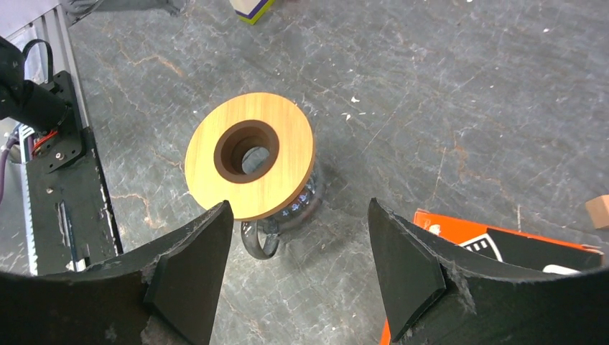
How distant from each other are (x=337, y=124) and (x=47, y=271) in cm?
42.2

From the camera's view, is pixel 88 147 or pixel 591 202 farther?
pixel 88 147

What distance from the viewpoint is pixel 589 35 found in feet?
1.128

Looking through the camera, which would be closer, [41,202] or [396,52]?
[396,52]

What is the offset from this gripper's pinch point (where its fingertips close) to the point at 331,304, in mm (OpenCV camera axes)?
(30, 114, 160)

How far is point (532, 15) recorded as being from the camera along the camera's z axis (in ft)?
1.213

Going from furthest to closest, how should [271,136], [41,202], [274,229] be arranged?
[41,202] → [274,229] → [271,136]

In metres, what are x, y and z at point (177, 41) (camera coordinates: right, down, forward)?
(-0.208, -0.219, 0.511)

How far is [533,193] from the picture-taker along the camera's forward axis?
0.985 feet

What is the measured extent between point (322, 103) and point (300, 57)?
0.284 ft

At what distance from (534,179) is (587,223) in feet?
0.181

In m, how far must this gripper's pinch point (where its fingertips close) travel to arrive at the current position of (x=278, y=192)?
0.102

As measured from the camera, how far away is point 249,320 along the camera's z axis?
1.060ft

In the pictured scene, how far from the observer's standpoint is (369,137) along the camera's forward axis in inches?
14.35

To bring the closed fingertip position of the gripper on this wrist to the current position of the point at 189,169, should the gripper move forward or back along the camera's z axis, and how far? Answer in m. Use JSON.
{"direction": "forward", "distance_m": 0.129}

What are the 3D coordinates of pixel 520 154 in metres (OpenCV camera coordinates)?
(0.223, -0.019, 0.316)

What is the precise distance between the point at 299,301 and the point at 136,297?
0.909ft

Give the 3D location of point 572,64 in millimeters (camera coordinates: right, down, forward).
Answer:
(295, -119, 337)

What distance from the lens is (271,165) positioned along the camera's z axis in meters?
0.260

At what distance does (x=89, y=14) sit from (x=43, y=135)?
282mm

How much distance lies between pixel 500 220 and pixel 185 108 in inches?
16.47

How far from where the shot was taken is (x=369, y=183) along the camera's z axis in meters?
0.344

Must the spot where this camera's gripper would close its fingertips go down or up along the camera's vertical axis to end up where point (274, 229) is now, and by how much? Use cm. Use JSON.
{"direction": "down", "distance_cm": 4.1}

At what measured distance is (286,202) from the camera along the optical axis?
252 mm

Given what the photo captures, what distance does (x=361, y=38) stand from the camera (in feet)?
1.378

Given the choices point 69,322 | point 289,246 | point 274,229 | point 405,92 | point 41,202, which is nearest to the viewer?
point 69,322
